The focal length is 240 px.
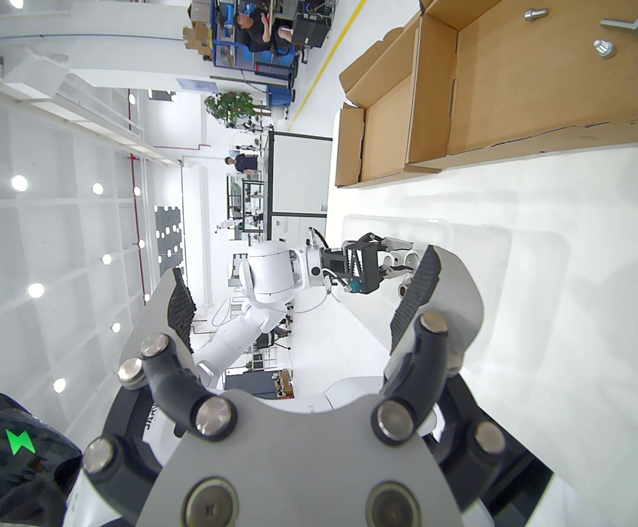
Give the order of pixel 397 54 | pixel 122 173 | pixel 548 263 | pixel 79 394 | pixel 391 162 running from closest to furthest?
pixel 548 263, pixel 397 54, pixel 391 162, pixel 79 394, pixel 122 173

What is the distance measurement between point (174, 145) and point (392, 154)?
6.505m

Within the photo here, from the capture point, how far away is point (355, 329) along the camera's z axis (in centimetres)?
234.6

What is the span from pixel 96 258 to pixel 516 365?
6.022m

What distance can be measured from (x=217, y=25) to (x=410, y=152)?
15.256 ft

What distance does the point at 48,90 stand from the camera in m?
2.662

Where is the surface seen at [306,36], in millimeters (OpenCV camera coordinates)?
(25, -3001, 3104)

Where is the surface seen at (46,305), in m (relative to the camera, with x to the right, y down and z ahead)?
(-4.005, 0.767, 3.526)

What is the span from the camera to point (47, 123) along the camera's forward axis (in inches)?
132.86

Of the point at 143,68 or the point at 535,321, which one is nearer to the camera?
the point at 535,321

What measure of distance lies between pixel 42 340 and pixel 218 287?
342.7cm

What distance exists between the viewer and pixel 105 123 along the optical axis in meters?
3.788

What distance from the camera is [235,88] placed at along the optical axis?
13.724 ft

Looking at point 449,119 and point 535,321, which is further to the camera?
point 449,119

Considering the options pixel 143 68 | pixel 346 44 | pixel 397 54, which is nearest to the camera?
pixel 397 54

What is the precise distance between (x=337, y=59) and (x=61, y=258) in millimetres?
5057

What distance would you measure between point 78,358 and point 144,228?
117.65 inches

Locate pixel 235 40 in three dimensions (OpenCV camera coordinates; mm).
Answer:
(-1021, -3171, 3358)

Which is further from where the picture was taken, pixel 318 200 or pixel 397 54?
pixel 318 200

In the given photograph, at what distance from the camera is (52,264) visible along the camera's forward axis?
3.599 meters

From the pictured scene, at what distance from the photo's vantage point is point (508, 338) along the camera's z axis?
10.74 inches

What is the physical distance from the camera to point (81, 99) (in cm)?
372.4

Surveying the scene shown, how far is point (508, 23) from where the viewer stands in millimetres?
249
